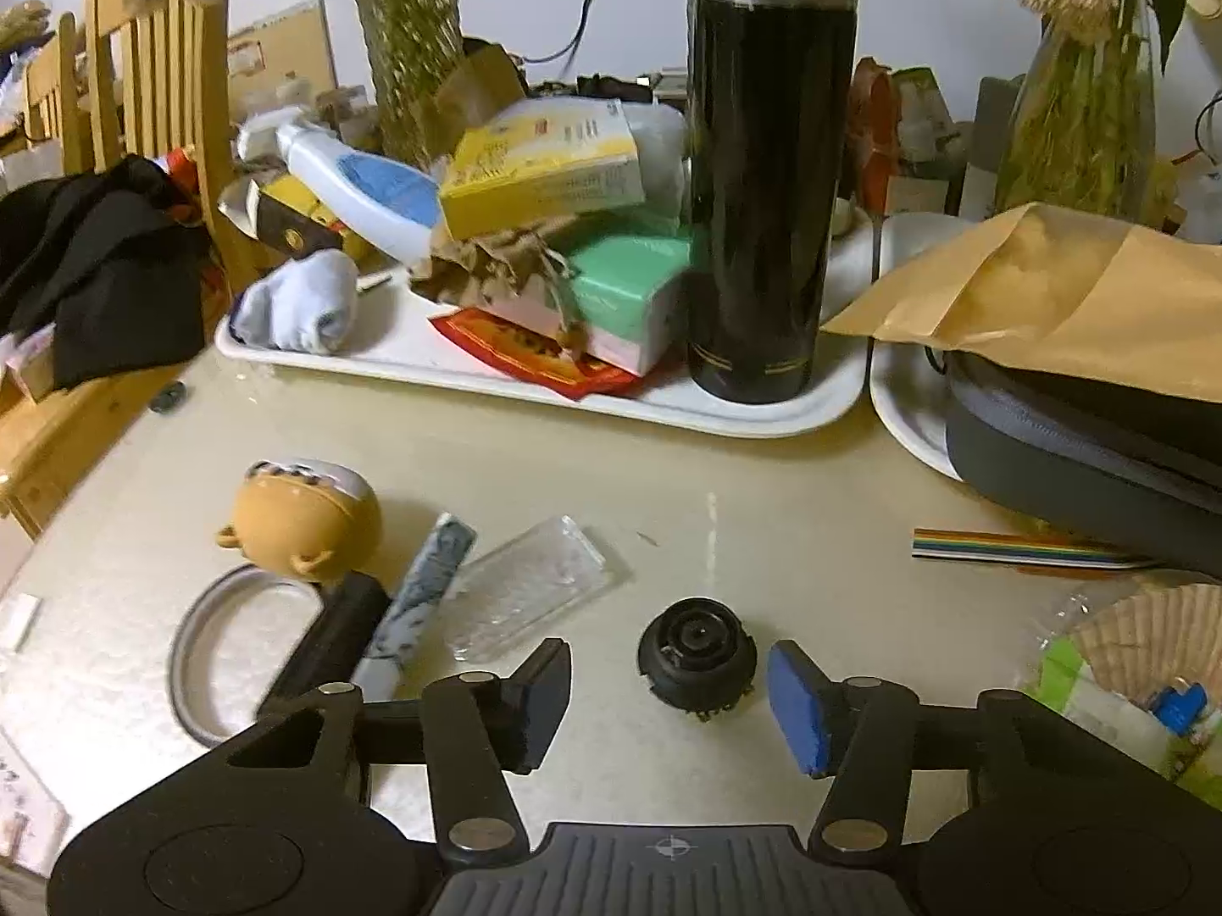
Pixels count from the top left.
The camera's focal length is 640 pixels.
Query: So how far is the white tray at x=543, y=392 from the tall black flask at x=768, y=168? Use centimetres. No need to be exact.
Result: 14cm
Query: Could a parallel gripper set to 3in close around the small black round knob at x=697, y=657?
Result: yes
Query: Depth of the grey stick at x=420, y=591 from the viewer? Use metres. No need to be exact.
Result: 0.22m
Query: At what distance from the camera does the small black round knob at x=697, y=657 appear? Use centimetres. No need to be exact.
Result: 20cm
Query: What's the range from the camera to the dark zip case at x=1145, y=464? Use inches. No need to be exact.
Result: 7in
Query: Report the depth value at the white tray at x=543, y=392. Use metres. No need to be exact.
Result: 0.29m
